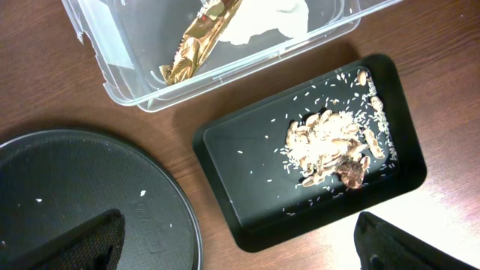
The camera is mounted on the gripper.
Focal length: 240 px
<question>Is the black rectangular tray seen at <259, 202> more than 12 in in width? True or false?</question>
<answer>false</answer>
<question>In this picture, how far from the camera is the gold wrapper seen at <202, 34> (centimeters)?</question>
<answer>28.3 cm</answer>
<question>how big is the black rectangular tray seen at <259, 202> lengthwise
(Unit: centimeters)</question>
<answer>27.4 cm</answer>
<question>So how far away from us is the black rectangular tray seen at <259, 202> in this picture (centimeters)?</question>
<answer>35.6 cm</answer>
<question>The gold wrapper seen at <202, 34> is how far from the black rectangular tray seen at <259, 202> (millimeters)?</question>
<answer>239 mm</answer>
